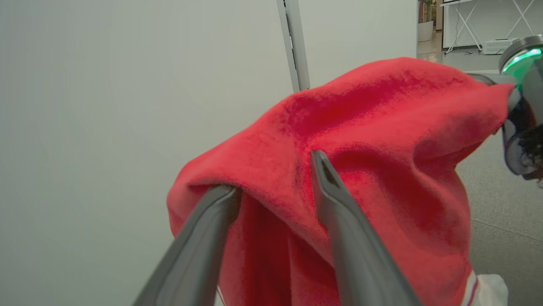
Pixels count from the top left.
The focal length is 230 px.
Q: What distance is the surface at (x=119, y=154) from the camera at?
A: ~0.446 meters
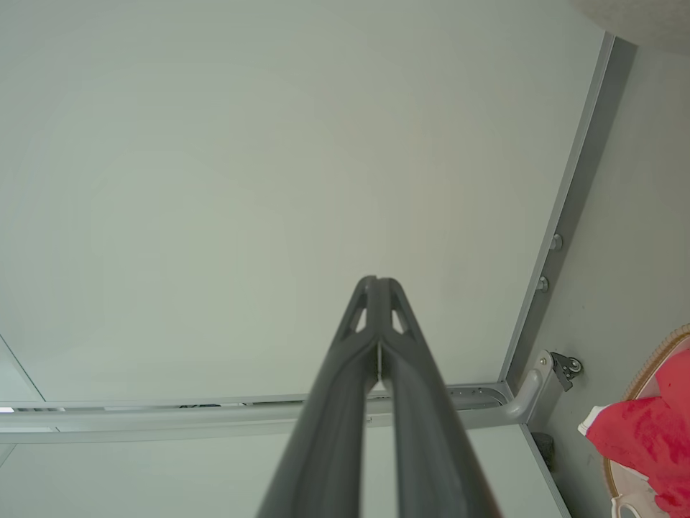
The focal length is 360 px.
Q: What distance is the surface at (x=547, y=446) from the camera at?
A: ~0.783 meters
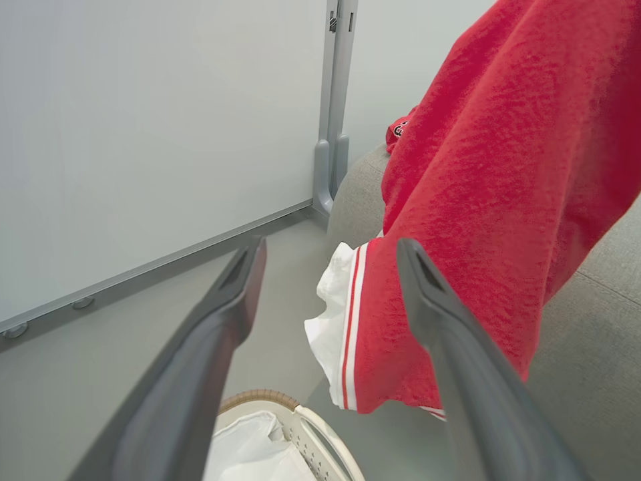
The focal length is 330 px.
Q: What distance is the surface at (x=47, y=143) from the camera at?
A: ~0.425 meters
